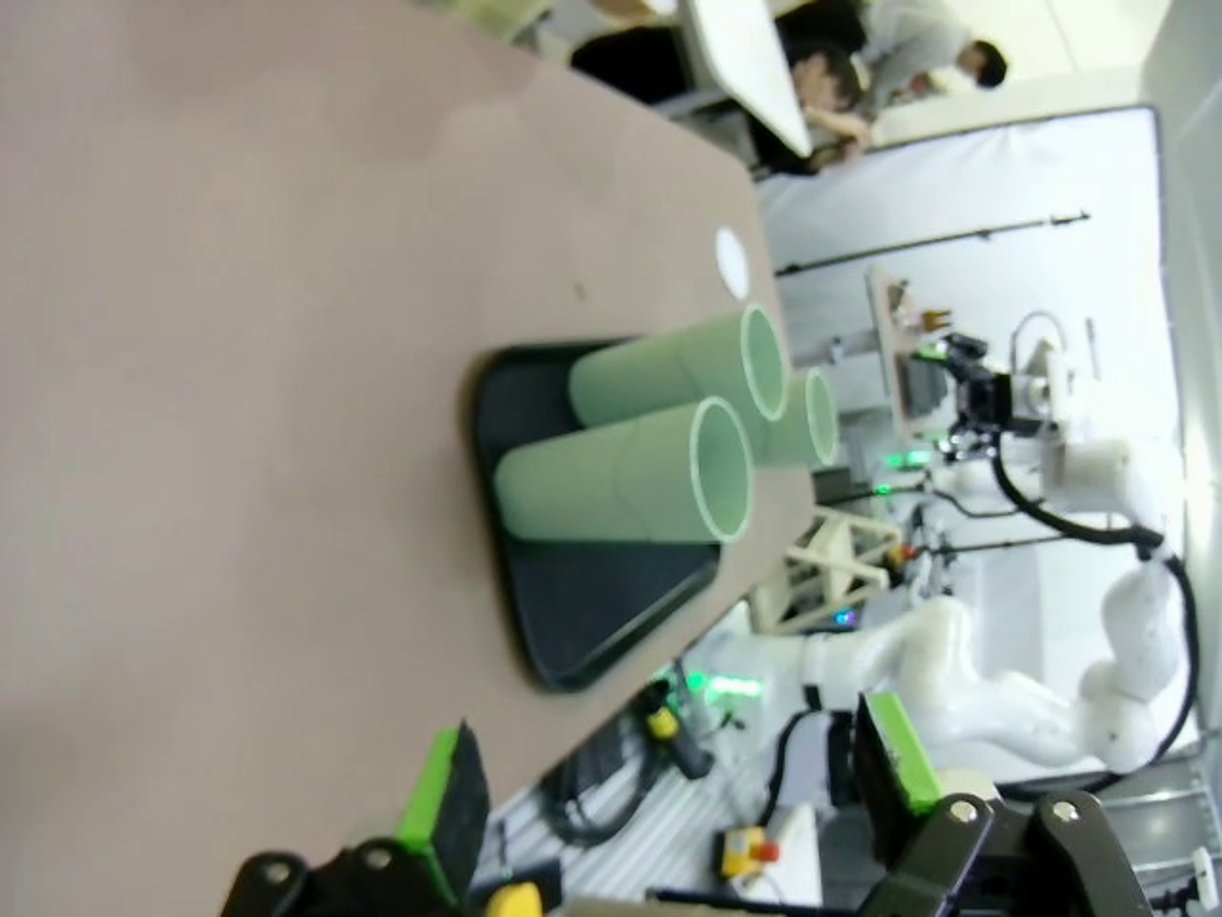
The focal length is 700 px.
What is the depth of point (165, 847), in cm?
24.5
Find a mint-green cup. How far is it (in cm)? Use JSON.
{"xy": [663, 476], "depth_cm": 39.0}
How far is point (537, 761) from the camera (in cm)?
48.0
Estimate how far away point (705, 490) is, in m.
0.46
